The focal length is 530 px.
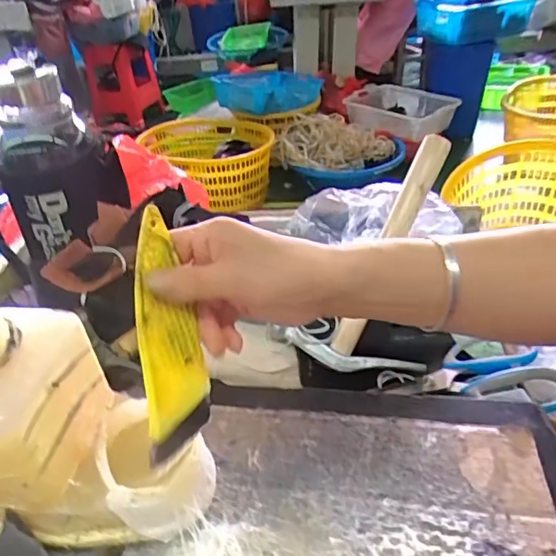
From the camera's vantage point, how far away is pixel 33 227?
55.0 cm

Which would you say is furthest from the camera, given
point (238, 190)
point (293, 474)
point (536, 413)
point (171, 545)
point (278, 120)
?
point (278, 120)

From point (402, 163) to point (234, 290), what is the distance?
2327 mm

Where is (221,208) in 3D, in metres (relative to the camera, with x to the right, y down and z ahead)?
(-0.261, -0.317, 2.436)

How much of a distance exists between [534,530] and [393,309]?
0.167 metres

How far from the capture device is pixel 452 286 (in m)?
0.342

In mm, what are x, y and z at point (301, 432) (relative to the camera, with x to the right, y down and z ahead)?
(18, 121, 412)

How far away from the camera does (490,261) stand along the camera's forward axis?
34.6cm

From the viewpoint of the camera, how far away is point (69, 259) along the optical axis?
506mm

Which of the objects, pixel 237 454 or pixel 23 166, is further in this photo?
pixel 23 166

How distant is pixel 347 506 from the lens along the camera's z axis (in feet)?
1.179

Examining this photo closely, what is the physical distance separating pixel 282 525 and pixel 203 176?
81.22 inches

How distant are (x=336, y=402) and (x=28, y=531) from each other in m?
0.247

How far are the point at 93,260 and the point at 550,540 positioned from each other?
16.90 inches

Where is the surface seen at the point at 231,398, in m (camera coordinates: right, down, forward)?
(-0.040, 0.103, 0.449)

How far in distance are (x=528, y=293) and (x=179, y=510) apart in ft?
0.860

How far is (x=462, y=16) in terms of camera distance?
2.599 m

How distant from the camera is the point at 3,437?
0.289 meters

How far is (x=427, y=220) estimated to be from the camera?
528 millimetres

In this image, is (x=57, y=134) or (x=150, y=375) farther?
(x=57, y=134)

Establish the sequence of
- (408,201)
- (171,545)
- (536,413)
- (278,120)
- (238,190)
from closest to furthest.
(171,545) → (536,413) → (408,201) → (238,190) → (278,120)

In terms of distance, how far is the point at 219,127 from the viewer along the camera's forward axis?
2.839 meters
